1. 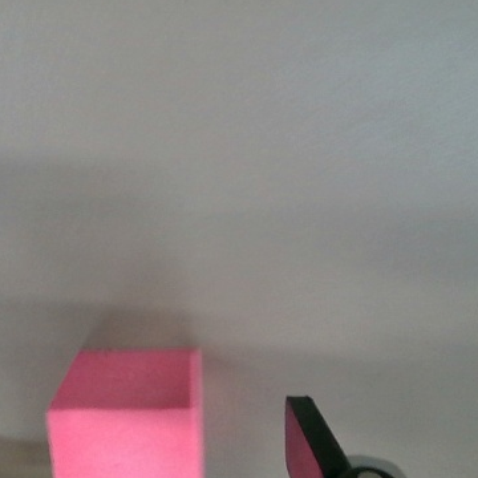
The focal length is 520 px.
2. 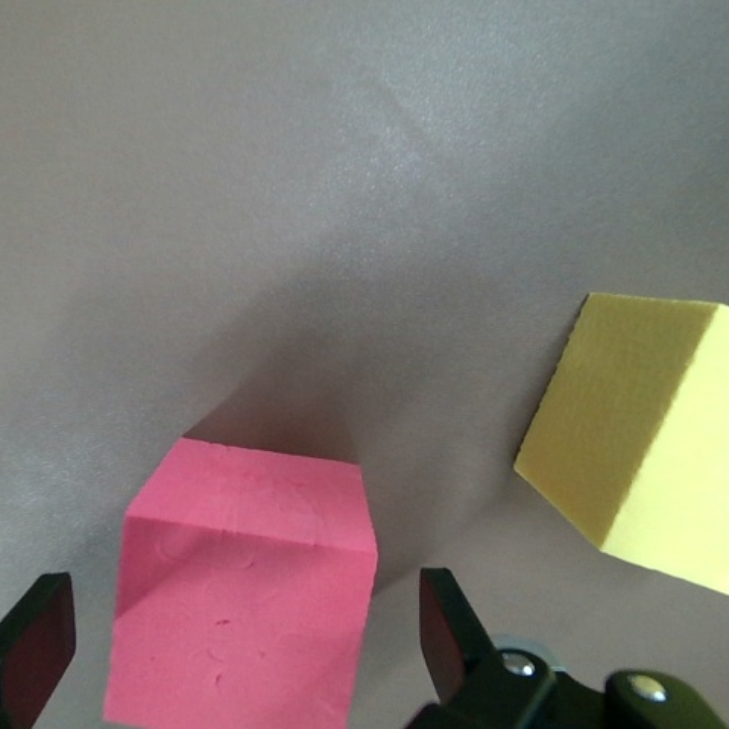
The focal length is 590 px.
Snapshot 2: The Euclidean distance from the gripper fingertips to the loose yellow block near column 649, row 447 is 106 millimeters.
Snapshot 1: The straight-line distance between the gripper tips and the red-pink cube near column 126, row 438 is 52 millimeters.
